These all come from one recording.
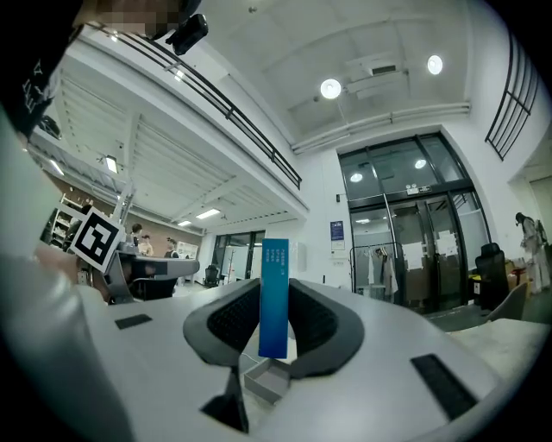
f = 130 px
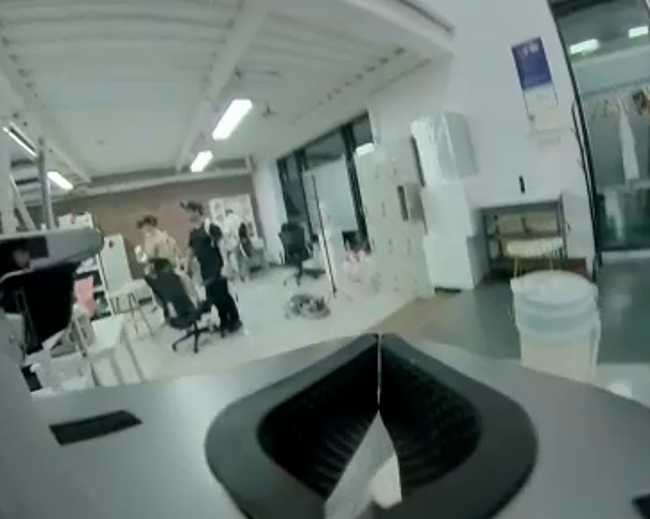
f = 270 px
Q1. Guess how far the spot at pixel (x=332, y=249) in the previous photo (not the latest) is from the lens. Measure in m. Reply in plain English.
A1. Measured from the camera, the spot at pixel (x=332, y=249) in the previous photo (not the latest) is 2.61 metres away.

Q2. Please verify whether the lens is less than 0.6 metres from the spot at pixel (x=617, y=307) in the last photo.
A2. no

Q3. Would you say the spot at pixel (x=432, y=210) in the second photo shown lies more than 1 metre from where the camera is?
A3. yes

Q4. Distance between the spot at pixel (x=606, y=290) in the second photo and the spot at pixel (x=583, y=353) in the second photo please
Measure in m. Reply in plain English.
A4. A straight line from the spot at pixel (x=606, y=290) in the second photo to the spot at pixel (x=583, y=353) in the second photo would be 2.03 metres long.

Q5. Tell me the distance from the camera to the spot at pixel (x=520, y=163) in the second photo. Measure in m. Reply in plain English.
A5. The depth at the spot at pixel (x=520, y=163) in the second photo is 1.88 metres.

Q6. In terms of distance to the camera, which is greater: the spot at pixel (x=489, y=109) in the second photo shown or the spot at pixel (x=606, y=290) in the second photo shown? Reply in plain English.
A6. In terms of distance to the camera, between the spot at pixel (x=489, y=109) in the second photo shown and the spot at pixel (x=606, y=290) in the second photo shown the larger belongs to the spot at pixel (x=489, y=109) in the second photo shown.

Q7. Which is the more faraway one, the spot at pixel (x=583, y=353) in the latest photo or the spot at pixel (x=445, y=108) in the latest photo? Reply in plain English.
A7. Ranking the spot at pixel (x=583, y=353) in the latest photo and the spot at pixel (x=445, y=108) in the latest photo by depth, the farther comes out as the spot at pixel (x=445, y=108) in the latest photo.

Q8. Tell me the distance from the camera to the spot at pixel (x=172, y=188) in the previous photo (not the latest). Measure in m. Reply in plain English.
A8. The range from the camera to the spot at pixel (x=172, y=188) in the previous photo (not the latest) is 2.67 metres.

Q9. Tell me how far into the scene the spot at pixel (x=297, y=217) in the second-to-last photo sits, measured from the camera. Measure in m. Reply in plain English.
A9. Relative to the camera, the spot at pixel (x=297, y=217) in the second-to-last photo sits at a depth of 3.21 metres.

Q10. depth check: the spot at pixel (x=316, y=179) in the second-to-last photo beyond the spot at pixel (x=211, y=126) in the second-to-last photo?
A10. yes

